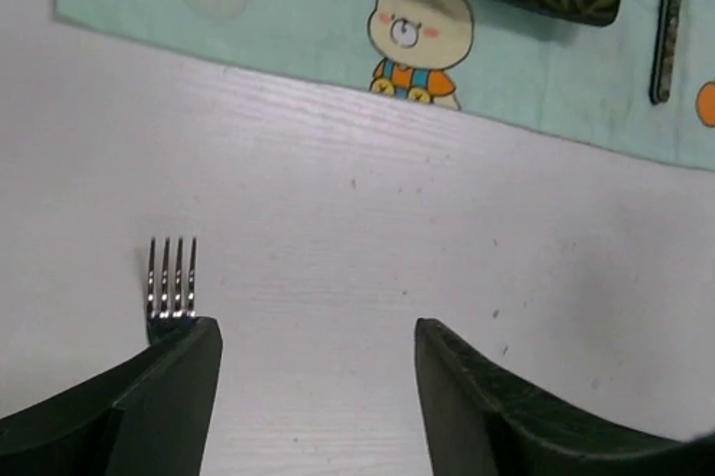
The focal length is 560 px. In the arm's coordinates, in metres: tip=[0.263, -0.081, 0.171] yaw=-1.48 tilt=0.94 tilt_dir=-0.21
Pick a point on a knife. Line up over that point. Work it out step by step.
Knife: at (665, 16)
Going straight down, the gripper lands at: (211, 296)
Offset right in the image ~ 0.322 m
Offset up in the image ~ 0.192 m
Image right, in the arm's axes = (cos(yaw), sin(yaw)) = (cos(-1.48), sin(-1.48)) = (0.091, -0.996)
Image up, in the arm's axes = (-sin(yaw), cos(yaw)) = (0.996, 0.091)
Move = offset right * image right + offset up * image up = 0.322 * (0.091, -0.996) + 0.192 * (0.996, 0.091) = (0.221, -0.303) m
Target = tip + move = (0.263, -0.081) + (0.221, -0.303) = (0.484, -0.384) m
Length of the move = sqrt(0.221**2 + (-0.303)**2) = 0.375 m
Lined up to begin with (within 0.02 m)? 0.375 >= 0.02, so no
